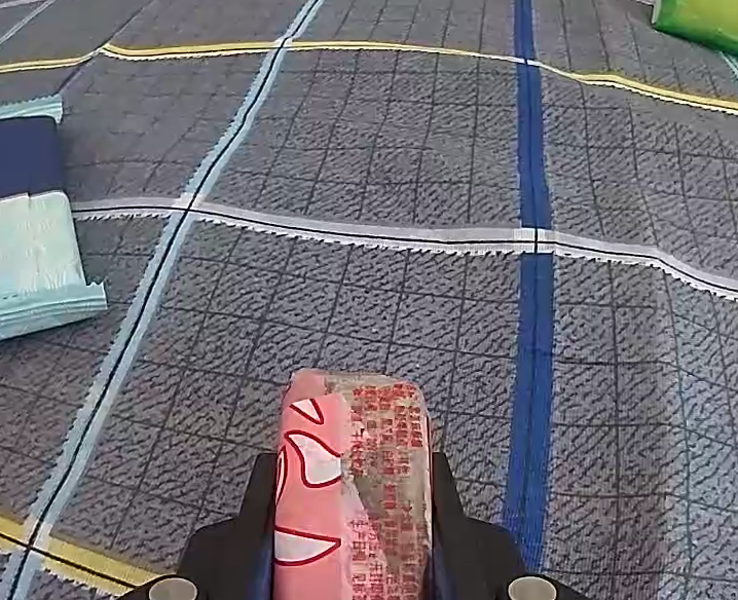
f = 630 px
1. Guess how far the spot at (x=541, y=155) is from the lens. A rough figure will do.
Close to 0.20 m.
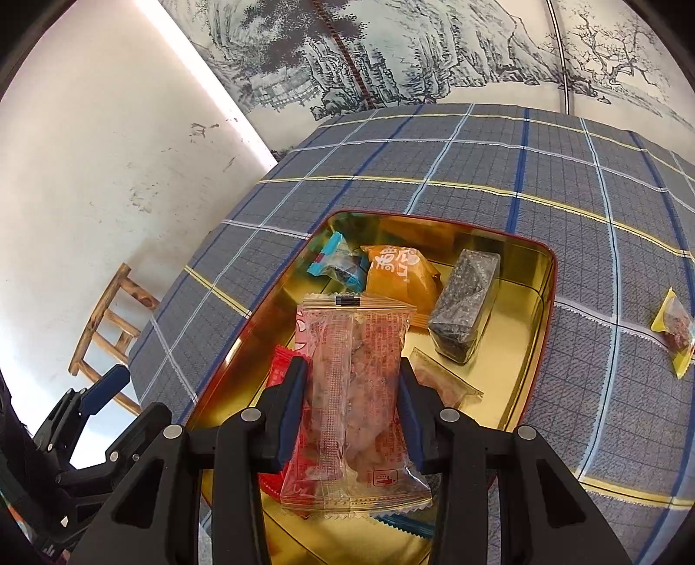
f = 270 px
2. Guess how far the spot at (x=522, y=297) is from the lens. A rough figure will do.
Close to 0.16 m.
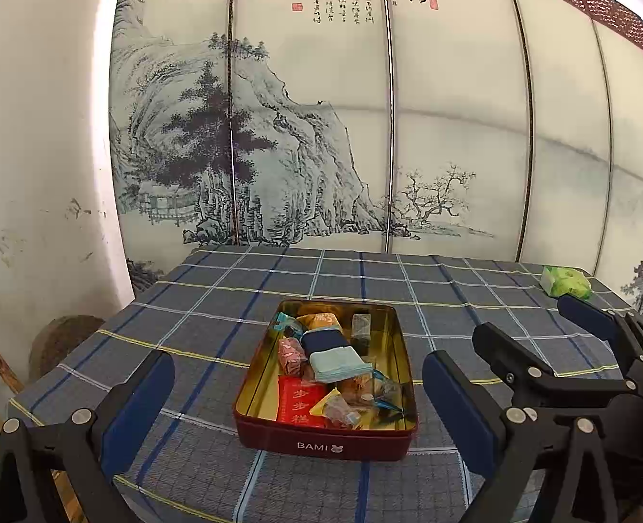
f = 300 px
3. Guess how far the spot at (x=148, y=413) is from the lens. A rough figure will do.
Close to 0.08 m.
